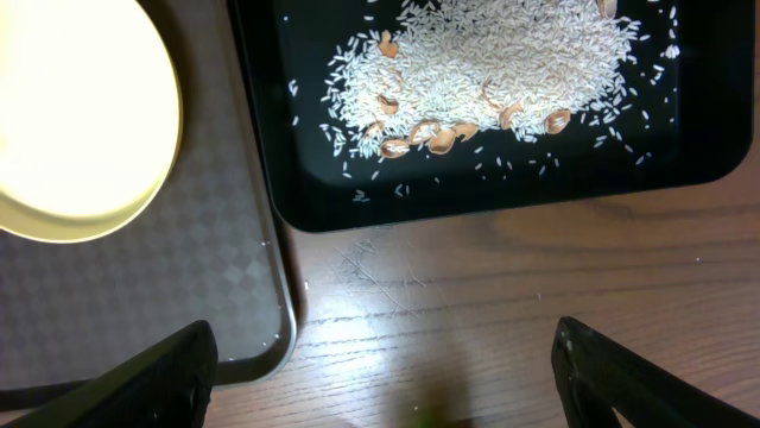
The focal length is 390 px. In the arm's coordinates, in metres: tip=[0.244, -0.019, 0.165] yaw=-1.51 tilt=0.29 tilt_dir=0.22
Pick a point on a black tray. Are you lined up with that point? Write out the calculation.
Black tray: pixel (697, 146)
Going straight down, the gripper lands at: (389, 225)
Offset right in the picture ≈ 0.198 m
Offset up in the picture ≈ 0.056 m
Picture right, in the arm's axes = (cos(yaw), sin(yaw)) = (cos(-1.51), sin(-1.51)) = (0.061, -0.998)
Picture up, in the arm's axes = (-sin(yaw), cos(yaw)) = (0.998, 0.061)
Move = offset right × picture right + offset up × picture up = 0.198 × (0.061, -0.998) + 0.056 × (0.998, 0.061) = (0.068, -0.194) m
Target = tip + move = (0.244, -0.019) + (0.068, -0.194) = (0.312, -0.213) m
Distance to move = √(0.068² + (-0.194)²) = 0.206 m
Lined up (within 0.02 m)? 0.206 ≥ 0.02, so no
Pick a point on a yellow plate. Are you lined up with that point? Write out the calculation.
Yellow plate: pixel (90, 106)
Going straight down, the gripper lands at: (389, 225)
Offset right in the picture ≈ -0.210 m
Offset up in the picture ≈ 0.084 m
Picture right, in the arm's axes = (cos(yaw), sin(yaw)) = (cos(-1.51), sin(-1.51)) = (0.061, -0.998)
Picture up, in the arm's axes = (-sin(yaw), cos(yaw)) = (0.998, 0.061)
Move = offset right × picture right + offset up × picture up = -0.210 × (0.061, -0.998) + 0.084 × (0.998, 0.061) = (0.071, 0.215) m
Target = tip + move = (0.244, -0.019) + (0.071, 0.215) = (0.315, 0.196) m
Distance to move = √(0.071² + 0.215²) = 0.226 m
Lined up (within 0.02 m)? 0.226 ≥ 0.02, so no
